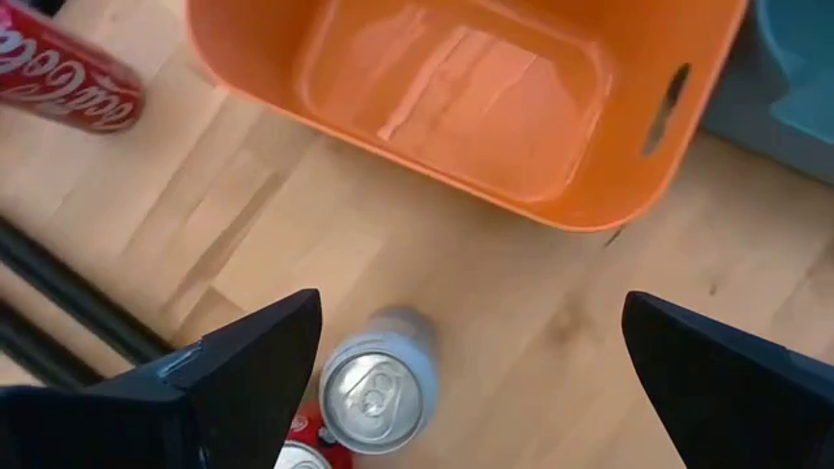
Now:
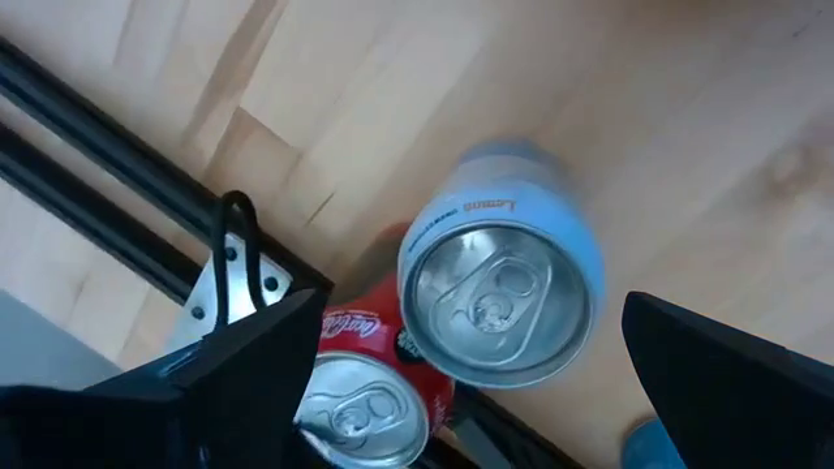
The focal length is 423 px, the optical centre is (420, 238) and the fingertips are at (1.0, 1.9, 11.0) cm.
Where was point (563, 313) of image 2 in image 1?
[410, 406]
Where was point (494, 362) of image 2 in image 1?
[372, 438]
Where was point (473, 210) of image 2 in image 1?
[364, 344]
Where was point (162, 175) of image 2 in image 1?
[140, 335]
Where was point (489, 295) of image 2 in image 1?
[370, 391]
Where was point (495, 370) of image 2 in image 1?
[373, 443]
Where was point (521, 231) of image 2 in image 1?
[387, 355]
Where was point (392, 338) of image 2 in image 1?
[315, 431]
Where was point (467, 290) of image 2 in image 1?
[359, 389]
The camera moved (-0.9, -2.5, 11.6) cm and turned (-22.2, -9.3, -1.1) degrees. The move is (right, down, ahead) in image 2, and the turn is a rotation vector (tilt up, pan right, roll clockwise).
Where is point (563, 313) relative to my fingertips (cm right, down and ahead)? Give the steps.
Match in image 1: (410, 406)
Lens distortion: small
With the camera's turn undone = (410, 406) rotated by (22.2, 9.3, 1.1) degrees = (477, 235)
Shift in x = 477 − 563 = -86 px
Pixels from centre = 477 − 420 = 57 px
Depth = (focal length × move right − pixels from centre × move ahead) ÷ shift = (423 × (-0.9) − 57 × 11.6) ÷ (-86) = (-380.7 − 661.2) ÷ (-86) = -1041.9 ÷ (-86) = 12.1 cm
Right of the camera = (x − centre x) × depth ÷ focal length = (563 − 420) × 12.1 ÷ 423 = 4.1 cm
Down from the camera = (y − centre y) × depth ÷ focal length = (313 − 238) × 12.1 ÷ 423 = 2.1 cm
From the fingertips = (right, down, depth) − fingertips = (4.1, 2.1, 12.1) − (1.0, 1.9, 11.0) = (3.1, 0.2, 1.1) cm
Would closing now pinch that exact spot? maybe
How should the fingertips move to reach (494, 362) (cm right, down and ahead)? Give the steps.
Match in image 1: (372, 438)
Lens distortion: small
With the camera's turn undone = (372, 438) rotated by (22.2, 9.3, 1.1) degrees = (441, 260)
Shift in y = 260 − 362 = -102 px
Pixels from centre = 260 − 238 = 22 px
Depth = (focal length × move down − pixels from centre × move ahead) ÷ shift = (423 × (-2.5) − 22 × 11.6) ÷ (-102) = (-1057.5 − 255.2) ÷ (-102) = -1312.7 ÷ (-102) = 12.9 cm
Right of the camera = (x − centre x) × depth ÷ focal length = (494 − 420) × 12.9 ÷ 423 = 2.3 cm
Down from the camera = (y − centre y) × depth ÷ focal length = (362 − 238) × 12.9 ÷ 423 = 3.8 cm
From the fingertips = (right, down, depth) − fingertips = (2.3, 3.8, 12.9) − (1.0, 1.9, 11.0) = (1.3, 1.9, 1.9) cm
Would closing now pinch that exact spot? no
